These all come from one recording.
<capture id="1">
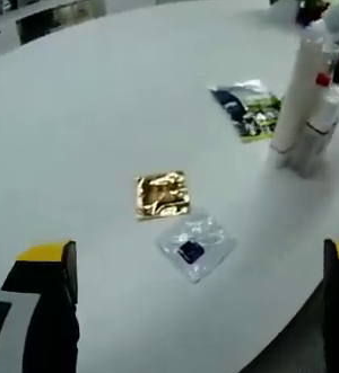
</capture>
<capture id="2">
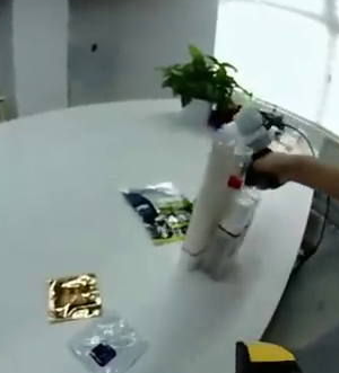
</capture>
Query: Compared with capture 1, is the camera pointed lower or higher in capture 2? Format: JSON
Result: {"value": "higher"}
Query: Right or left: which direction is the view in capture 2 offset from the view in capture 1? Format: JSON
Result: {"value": "right"}
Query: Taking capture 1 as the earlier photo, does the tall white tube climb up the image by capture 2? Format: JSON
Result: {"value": "no"}
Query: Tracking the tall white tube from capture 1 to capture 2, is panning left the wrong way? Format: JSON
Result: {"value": "no"}
